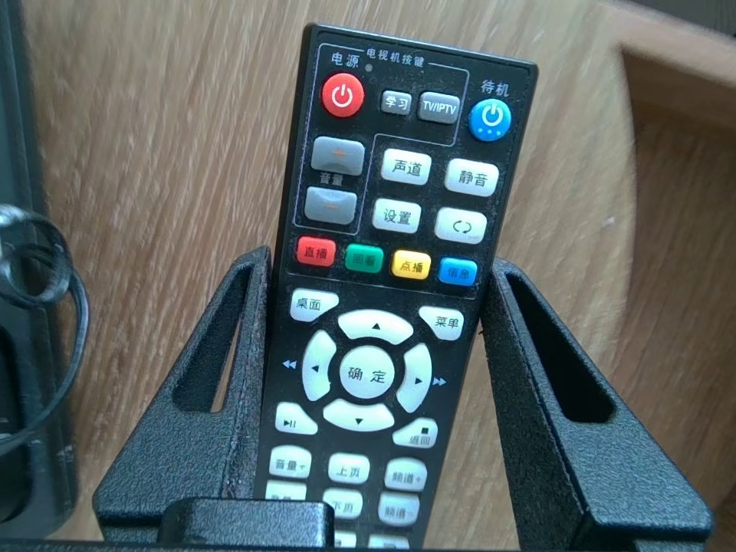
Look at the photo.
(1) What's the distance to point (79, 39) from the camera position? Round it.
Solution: ~14 cm
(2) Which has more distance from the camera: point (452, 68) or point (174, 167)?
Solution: point (174, 167)
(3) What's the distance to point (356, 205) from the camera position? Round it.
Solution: ~11 cm
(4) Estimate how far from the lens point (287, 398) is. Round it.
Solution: ~12 cm
